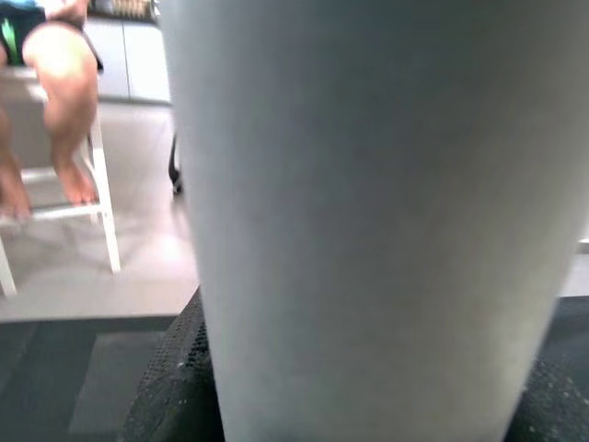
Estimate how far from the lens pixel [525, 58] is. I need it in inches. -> 1.5 in
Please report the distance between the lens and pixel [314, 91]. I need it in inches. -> 1.6 in
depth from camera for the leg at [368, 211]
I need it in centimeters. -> 4.6 cm
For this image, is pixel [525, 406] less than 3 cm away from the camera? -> no
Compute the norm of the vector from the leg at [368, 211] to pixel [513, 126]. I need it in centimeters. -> 1.8 cm
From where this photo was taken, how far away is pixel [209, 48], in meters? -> 0.043 m
